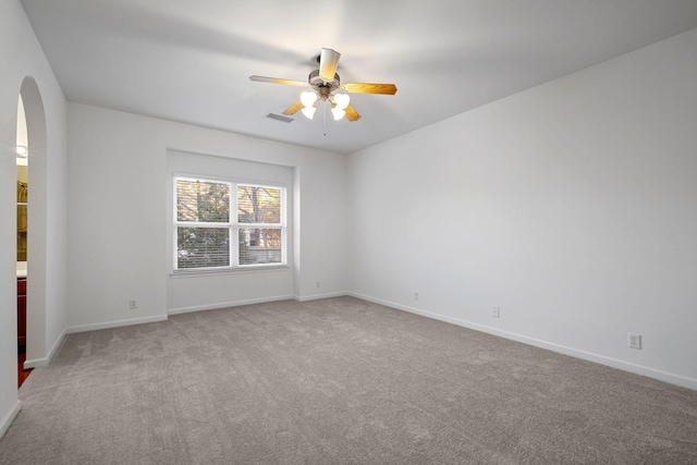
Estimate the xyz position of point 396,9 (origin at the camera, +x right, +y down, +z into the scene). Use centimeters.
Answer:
(34, -155, 230)

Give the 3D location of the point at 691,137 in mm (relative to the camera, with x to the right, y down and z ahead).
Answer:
(2644, -731, 2553)

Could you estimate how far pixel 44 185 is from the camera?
9.82ft

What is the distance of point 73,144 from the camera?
12.9 feet

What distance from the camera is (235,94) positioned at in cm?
369

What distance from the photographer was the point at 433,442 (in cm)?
187

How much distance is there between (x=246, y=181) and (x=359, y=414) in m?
4.33

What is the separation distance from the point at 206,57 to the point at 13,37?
1.24 m

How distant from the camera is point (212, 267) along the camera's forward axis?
5250mm

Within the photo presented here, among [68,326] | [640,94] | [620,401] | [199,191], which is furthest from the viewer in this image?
[199,191]

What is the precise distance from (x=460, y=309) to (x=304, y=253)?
2.81 m

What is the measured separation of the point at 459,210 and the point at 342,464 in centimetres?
335

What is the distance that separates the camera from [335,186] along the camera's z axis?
6254 mm

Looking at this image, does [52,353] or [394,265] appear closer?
[52,353]

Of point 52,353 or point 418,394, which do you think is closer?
point 418,394

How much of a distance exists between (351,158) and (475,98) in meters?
2.85

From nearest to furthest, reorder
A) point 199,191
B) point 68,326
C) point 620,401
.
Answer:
point 620,401 → point 68,326 → point 199,191

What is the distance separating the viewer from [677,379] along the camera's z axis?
2.58 meters

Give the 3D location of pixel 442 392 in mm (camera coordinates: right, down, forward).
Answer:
(700, 1190, 2459)

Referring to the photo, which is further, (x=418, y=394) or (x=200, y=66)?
(x=200, y=66)

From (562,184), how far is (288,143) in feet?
13.4

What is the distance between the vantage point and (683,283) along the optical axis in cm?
259

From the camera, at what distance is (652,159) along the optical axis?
108 inches
